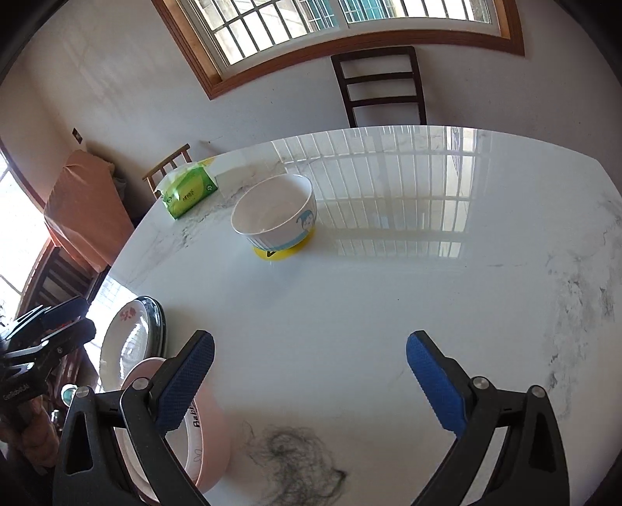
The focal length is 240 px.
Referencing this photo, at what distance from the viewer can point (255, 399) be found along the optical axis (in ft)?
0.71

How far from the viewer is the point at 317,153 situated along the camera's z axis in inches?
17.92

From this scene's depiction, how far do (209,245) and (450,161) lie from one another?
0.44 metres

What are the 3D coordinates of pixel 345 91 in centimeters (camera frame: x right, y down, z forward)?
(14.8, -72.5, 80.7)

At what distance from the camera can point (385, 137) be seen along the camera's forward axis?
1.370 feet

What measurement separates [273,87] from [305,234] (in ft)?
3.27

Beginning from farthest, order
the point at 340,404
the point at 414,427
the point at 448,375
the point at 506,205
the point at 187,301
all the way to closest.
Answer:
the point at 187,301, the point at 506,205, the point at 340,404, the point at 414,427, the point at 448,375

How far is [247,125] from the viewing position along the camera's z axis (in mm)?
1103

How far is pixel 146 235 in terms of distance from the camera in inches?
21.52

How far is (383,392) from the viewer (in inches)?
7.30

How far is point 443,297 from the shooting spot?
0.21 meters

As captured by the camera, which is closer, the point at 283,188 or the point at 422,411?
the point at 422,411

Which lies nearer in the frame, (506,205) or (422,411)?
(422,411)

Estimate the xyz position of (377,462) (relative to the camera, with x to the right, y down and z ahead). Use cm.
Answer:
(5.8, 17.0, 14.8)

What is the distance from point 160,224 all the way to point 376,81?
956mm

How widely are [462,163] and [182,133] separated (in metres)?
1.55

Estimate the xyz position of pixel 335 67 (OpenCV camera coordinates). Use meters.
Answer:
(0.104, -0.802, 0.726)

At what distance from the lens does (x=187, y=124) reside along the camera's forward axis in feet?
3.77

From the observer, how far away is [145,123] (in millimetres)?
1154

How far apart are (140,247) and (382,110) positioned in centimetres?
105.0

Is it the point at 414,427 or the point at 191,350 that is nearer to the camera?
the point at 191,350

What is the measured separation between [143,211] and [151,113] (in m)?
1.36

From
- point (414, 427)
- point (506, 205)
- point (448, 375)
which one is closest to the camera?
point (448, 375)
